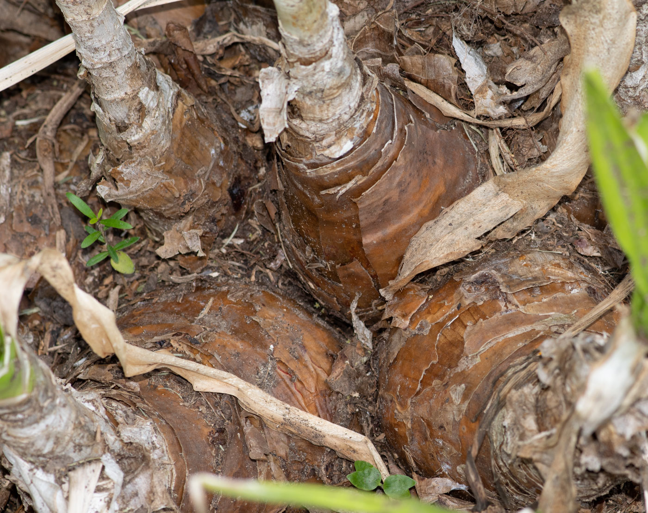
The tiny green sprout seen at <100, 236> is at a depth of 11.1 inches.
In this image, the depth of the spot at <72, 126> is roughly 12.8 inches.
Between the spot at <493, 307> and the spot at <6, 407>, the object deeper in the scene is the spot at <493, 307>.
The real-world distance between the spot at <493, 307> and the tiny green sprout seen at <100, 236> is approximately 6.2 inches.
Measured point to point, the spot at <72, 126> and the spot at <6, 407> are 7.3 inches apart.
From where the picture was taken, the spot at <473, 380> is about 8.7 inches away.
